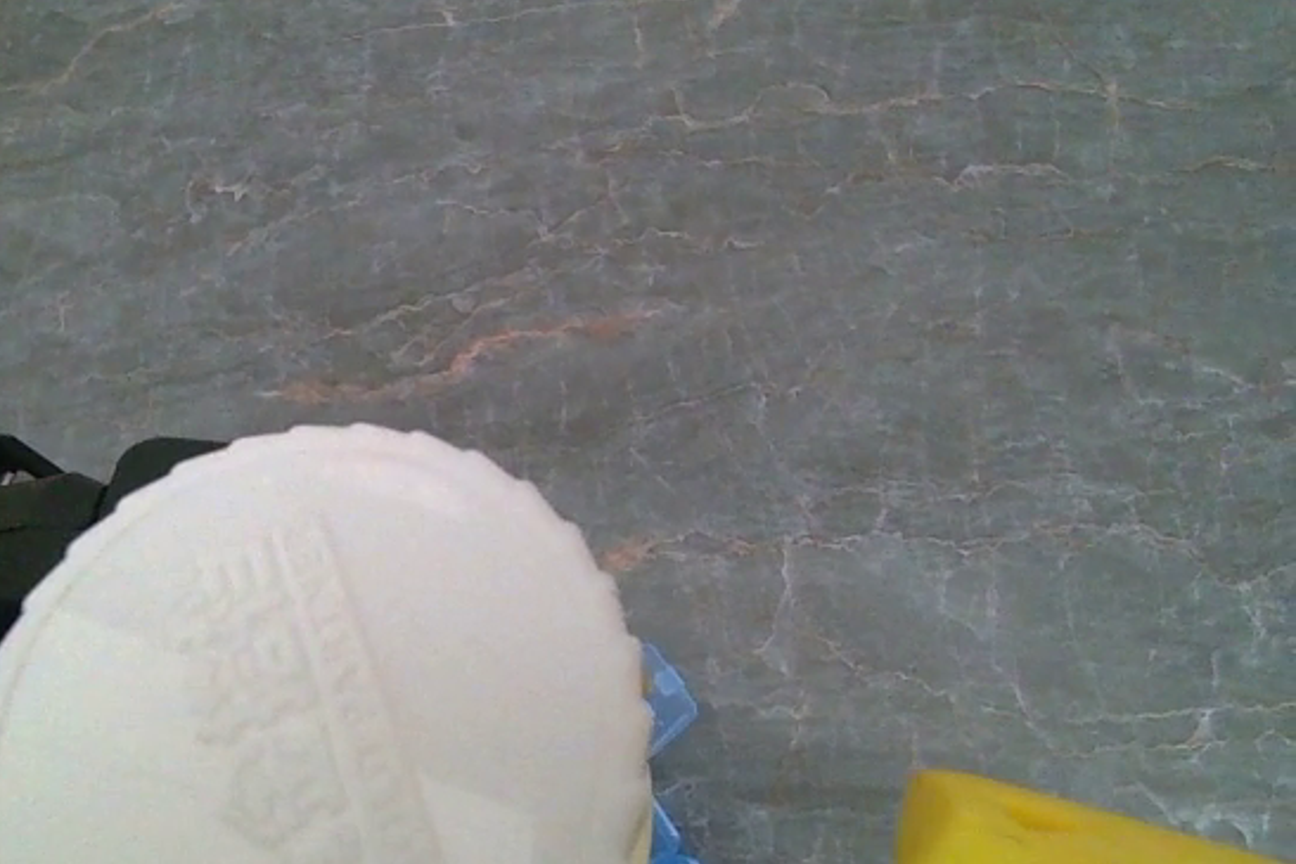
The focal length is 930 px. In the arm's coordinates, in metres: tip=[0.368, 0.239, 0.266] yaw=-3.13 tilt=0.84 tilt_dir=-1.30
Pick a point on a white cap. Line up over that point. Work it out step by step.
White cap: at (304, 777)
Spot straight below the gripper: (551, 816)
Gap right in the picture ~ -0.002 m
Gap up in the picture ~ 0.002 m
Picture right, in the arm's axes = (cos(yaw), sin(yaw)) = (cos(-3.13), sin(-3.13)) = (-1.000, -0.012)
Picture up, in the arm's axes = (-sin(yaw), cos(yaw)) = (0.012, -1.000)
Move = gap right * picture right + gap up * picture up = -0.002 * (-1.000, -0.012) + 0.002 * (0.012, -1.000) = (0.002, -0.002) m
Goal = tip + move = (0.368, 0.239) + (0.002, -0.002) = (0.370, 0.237) m
Length of the move = sqrt(0.002**2 + (-0.002)**2) = 0.003 m
Lined up before the move (within 0.02 m)? 0.003 < 0.02, so yes
